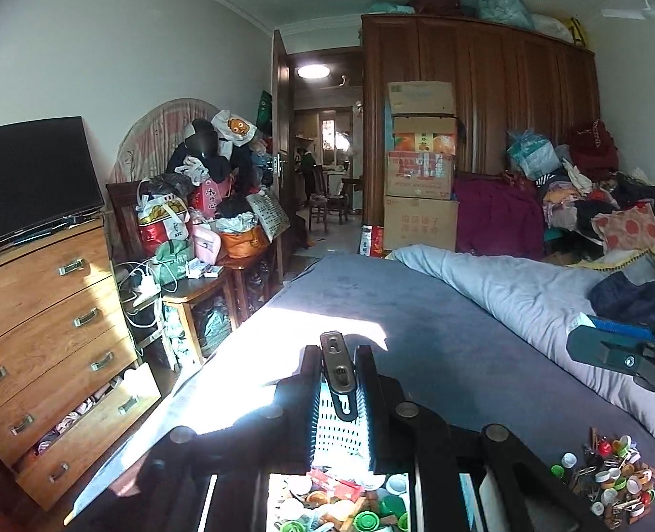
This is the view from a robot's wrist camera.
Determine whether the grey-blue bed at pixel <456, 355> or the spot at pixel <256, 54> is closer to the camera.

Looks like the grey-blue bed at pixel <456, 355>.

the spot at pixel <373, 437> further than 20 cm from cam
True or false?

False

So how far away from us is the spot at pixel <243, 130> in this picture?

The camera is 177.0 cm from the spot at pixel <243, 130>.

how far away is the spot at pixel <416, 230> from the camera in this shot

It's about 163.4 cm away.

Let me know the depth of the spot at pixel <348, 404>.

The spot at pixel <348, 404> sits about 10.0 cm away.

